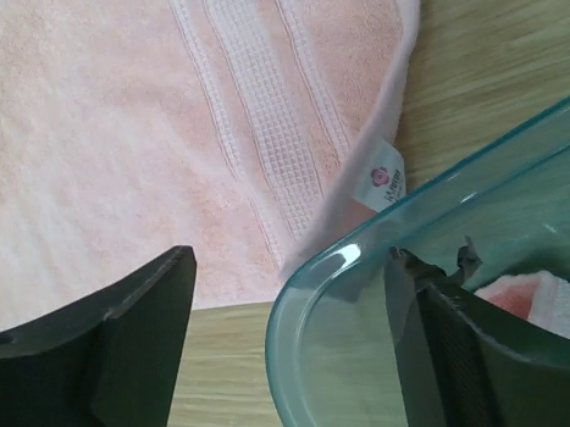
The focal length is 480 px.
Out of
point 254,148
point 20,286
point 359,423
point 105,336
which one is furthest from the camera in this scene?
point 20,286

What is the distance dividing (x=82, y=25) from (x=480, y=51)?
0.251 meters

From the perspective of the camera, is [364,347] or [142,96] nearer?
[364,347]

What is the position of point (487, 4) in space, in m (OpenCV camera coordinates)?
(0.085, -0.088, 0.195)

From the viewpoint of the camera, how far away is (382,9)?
0.713 ft

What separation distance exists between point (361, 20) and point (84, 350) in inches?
7.80

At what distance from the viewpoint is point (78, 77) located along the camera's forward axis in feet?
1.086

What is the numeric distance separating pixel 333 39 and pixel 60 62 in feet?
0.687

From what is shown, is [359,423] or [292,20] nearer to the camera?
[292,20]

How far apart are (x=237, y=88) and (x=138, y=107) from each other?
3.19 inches

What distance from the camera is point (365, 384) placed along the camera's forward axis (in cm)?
29.1

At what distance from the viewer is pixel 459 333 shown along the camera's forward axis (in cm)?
8.6

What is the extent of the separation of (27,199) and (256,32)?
0.279 metres

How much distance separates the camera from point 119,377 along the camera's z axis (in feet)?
0.299

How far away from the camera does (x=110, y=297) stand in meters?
0.103

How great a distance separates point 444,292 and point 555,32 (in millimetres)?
140

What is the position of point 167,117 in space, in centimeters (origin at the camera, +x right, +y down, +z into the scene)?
(-7.5, -6.1, 30.5)

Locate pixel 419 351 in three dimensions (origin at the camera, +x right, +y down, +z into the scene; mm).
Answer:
(32, 33, 113)

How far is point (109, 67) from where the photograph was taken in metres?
0.314

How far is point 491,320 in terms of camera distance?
0.091m

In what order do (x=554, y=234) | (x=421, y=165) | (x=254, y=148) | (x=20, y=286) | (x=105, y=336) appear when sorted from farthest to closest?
(x=20, y=286), (x=254, y=148), (x=421, y=165), (x=554, y=234), (x=105, y=336)

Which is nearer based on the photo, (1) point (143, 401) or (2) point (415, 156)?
(1) point (143, 401)

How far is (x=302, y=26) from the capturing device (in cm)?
24.0
